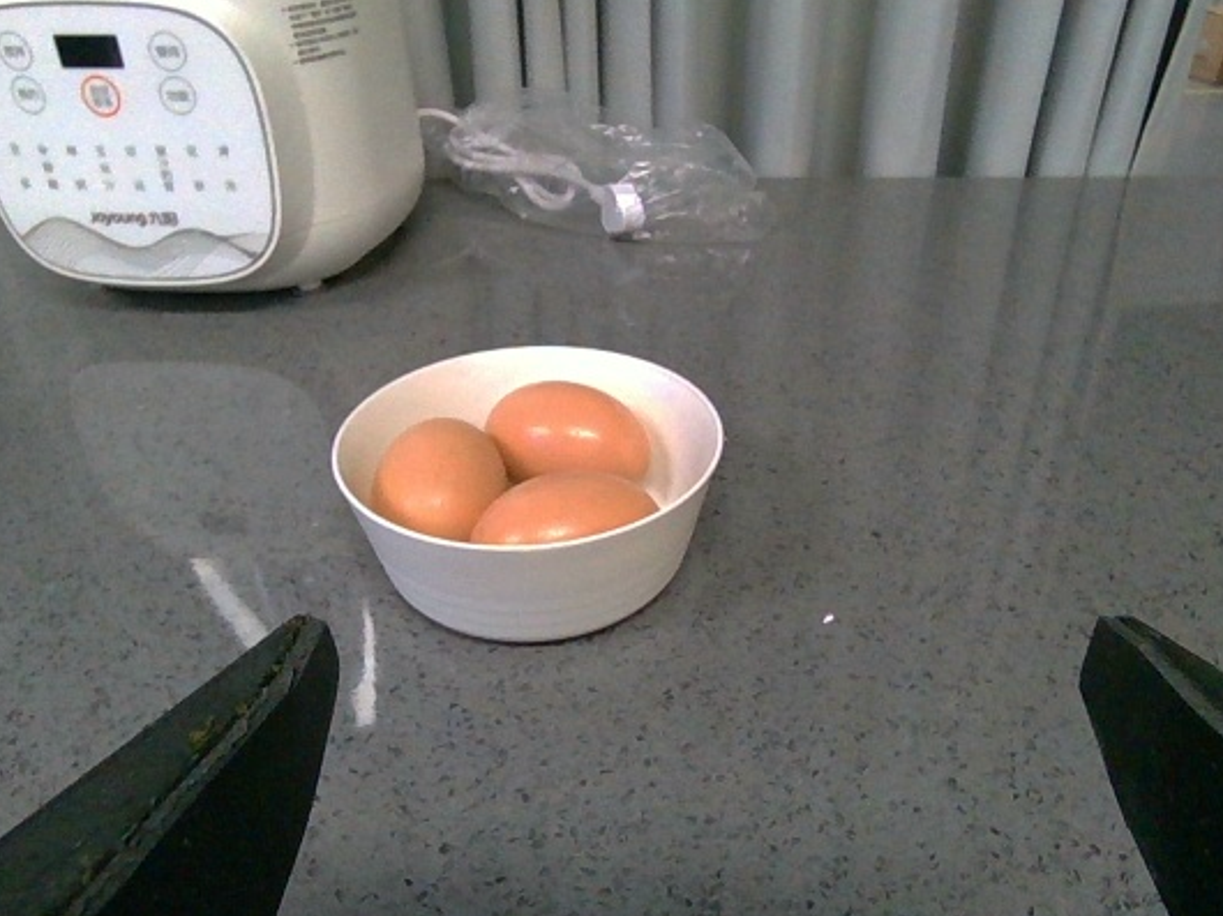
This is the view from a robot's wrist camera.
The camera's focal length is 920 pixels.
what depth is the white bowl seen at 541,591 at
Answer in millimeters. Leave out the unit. 245
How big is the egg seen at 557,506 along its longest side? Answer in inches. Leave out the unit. 1.9
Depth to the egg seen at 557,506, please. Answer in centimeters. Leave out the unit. 25.3
